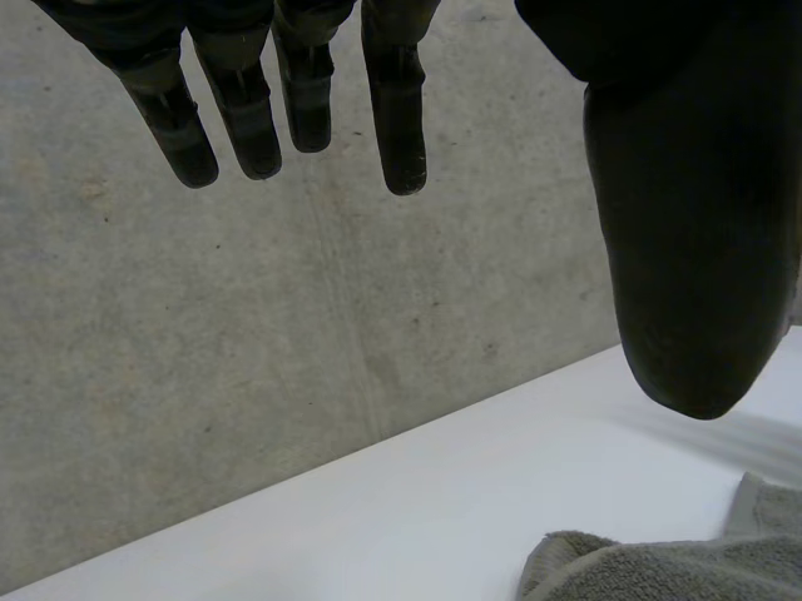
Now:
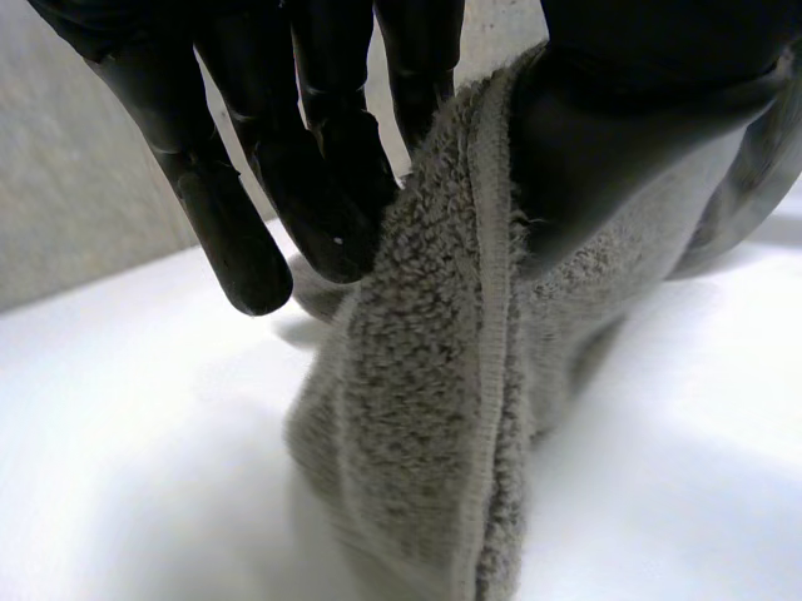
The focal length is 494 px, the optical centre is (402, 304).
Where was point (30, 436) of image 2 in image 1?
out of view
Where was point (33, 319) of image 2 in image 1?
[250, 512]
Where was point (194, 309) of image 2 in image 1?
[387, 520]
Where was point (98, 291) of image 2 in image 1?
[302, 485]
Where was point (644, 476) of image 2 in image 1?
out of view
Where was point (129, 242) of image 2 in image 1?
[330, 437]
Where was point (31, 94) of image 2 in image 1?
[274, 321]
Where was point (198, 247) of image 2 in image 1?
[387, 440]
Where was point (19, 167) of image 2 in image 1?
[257, 378]
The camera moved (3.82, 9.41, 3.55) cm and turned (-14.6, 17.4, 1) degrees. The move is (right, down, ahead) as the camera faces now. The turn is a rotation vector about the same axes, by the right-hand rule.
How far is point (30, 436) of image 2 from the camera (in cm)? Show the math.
In image 1: out of view, so can't triangulate
Depth ≈ 38.3 cm
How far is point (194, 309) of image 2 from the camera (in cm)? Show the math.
In image 1: (387, 520)
Lens distortion: small
With the camera's turn undone = (387, 520) rotated by (14.6, -17.4, -1) degrees = (240, 391)
Parallax in y = 391 - 309 = 82 px
Pixels from centre = 391 - 304 = 87 px
Depth = (focal length · move down - pixels from centre · move ahead) / parallax = (494 · 9.41 - 87 · 3.55) / 82 = (4648.54 - 308.85) / 82 = 4339.69 / 82 = 52.9 cm
